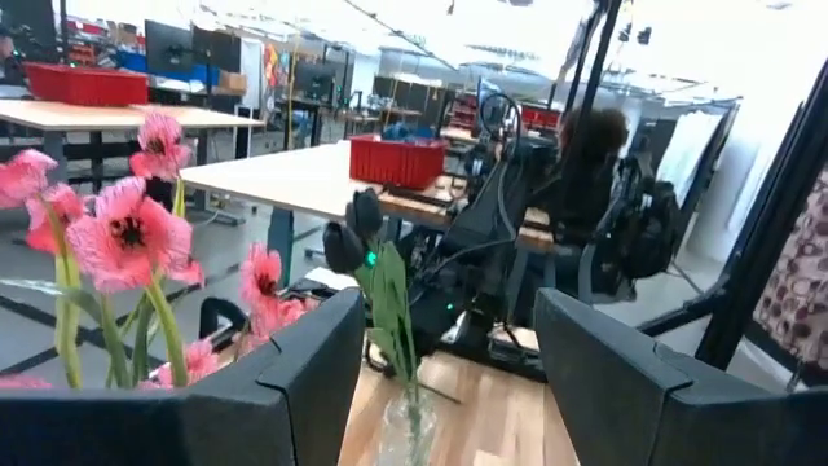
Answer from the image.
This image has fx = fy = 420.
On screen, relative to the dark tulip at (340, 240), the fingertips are lower.
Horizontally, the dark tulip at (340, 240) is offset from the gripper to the left.
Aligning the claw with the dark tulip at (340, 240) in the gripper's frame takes 3.0 in to the left and 2.8 in down.
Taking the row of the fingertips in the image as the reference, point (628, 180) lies above it.
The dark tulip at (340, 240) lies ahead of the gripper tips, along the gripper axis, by 9.5 in.
